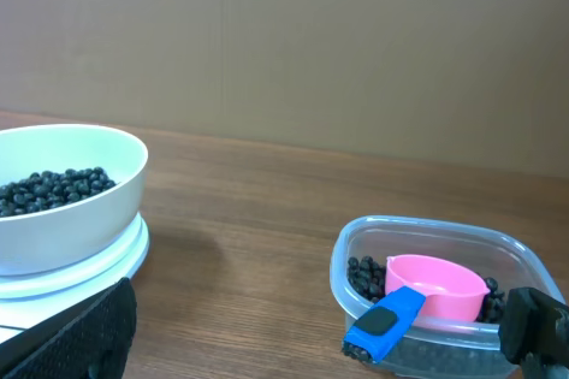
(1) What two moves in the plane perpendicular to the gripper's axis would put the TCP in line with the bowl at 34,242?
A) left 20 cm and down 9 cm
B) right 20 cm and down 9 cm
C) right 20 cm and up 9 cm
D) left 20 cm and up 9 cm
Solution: A) left 20 cm and down 9 cm
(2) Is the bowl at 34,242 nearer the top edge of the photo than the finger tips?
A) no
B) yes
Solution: B) yes
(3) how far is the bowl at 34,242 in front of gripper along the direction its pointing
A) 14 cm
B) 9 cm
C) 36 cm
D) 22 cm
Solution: A) 14 cm
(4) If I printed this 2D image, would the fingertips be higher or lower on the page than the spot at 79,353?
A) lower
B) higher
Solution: B) higher
